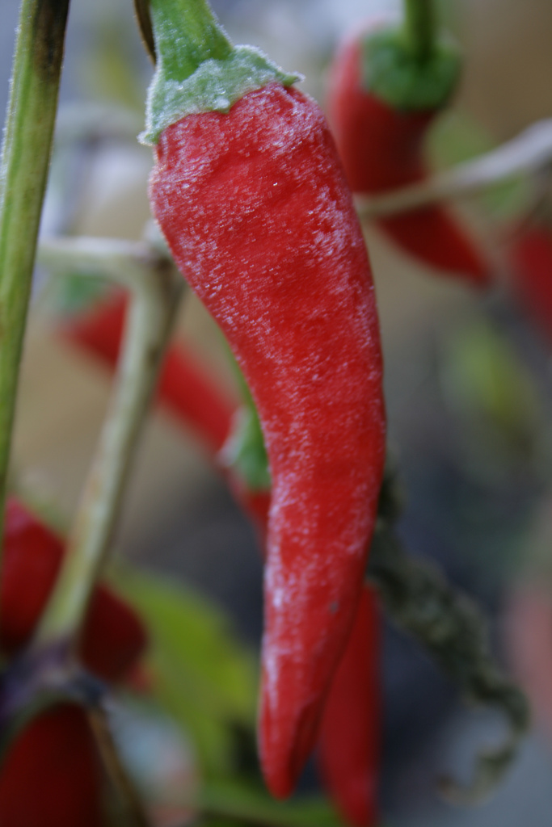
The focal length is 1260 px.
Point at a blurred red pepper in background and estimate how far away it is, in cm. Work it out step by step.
Position in the image: (394, 160)
Opposite edges: (338, 50), (479, 286)
Apparent span = √((479 − 338)² + (286 − 50)²) = 275 px
Actual span ≈ 4.0 cm
Distance = focal length × actual span / apparent span = 1260 × 4.0 / 275 = 18.3 cm
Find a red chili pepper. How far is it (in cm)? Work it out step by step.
Position in the image: (294, 371)
Opposite edges: (254, 93), (288, 792)
Apparent span = √((288 − 254)² + (792 − 93)²) = 700 px
Actual span ≈ 7.1 cm
Distance = focal length × actual span / apparent span = 1260 × 7.1 / 700 = 12.8 cm
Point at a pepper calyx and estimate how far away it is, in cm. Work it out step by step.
Position in the image: (209, 89)
Opposite edges: (146, 113), (276, 64)
Apparent span = √((276 − 146)² + (113 − 64)²) = 139 px
Actual span ≈ 1.4 cm
Distance = focal length × actual span / apparent span = 1260 × 1.4 / 139 = 12.7 cm
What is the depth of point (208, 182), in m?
0.124
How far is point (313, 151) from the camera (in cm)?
12.4
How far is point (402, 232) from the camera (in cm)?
19.8
